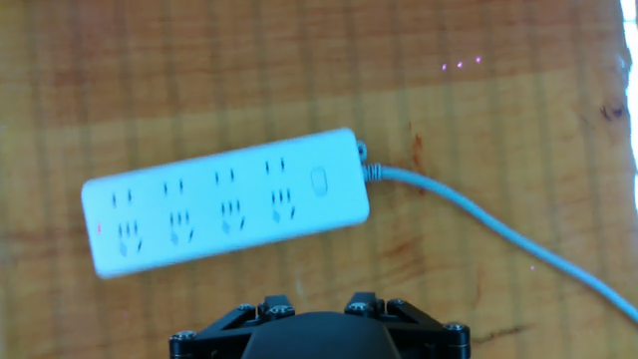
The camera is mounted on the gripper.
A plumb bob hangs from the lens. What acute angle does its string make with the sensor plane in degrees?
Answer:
88°
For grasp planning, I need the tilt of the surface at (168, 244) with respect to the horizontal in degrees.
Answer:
1°
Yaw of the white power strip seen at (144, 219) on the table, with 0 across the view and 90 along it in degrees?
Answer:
12°
